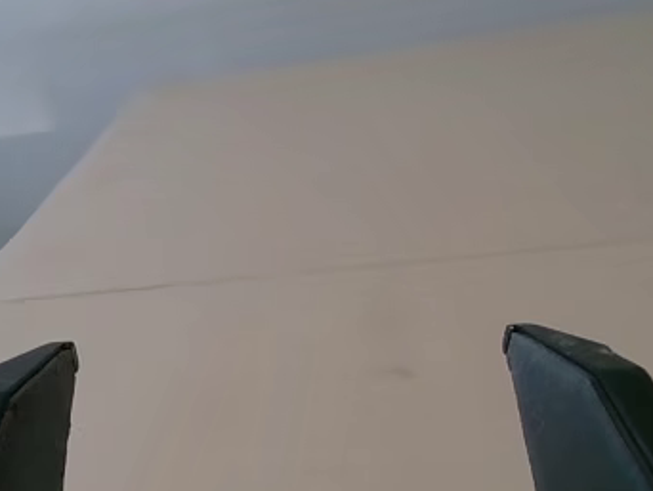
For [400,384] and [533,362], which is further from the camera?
[400,384]

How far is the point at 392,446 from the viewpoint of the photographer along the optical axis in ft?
0.97

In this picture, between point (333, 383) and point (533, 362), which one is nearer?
point (533, 362)

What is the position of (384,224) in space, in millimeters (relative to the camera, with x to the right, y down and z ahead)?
(36, -12, 499)

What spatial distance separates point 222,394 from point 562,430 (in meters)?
0.25

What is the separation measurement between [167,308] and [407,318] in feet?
0.44

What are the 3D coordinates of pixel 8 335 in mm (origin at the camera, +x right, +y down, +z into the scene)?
(-175, 49, 398)

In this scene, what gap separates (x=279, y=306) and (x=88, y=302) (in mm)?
115

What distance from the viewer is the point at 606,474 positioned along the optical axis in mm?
89

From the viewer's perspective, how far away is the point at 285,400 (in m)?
0.33

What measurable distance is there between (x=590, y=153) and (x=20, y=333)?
0.42m

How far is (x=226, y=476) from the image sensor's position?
0.28 m

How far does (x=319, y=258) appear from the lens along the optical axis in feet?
1.50

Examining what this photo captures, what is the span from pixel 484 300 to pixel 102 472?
21.0 centimetres

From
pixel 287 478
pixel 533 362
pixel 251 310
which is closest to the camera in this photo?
pixel 533 362

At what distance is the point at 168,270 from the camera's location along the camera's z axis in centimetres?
46.2

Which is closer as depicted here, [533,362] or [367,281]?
[533,362]

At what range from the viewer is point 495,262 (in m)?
0.43

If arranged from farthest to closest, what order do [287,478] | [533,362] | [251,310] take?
[251,310] > [287,478] > [533,362]

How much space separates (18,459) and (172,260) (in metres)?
0.39

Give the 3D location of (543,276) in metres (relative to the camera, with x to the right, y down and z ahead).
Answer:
(0.114, 0.017, 0.417)

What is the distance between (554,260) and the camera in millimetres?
432

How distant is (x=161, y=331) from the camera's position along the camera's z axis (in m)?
0.39
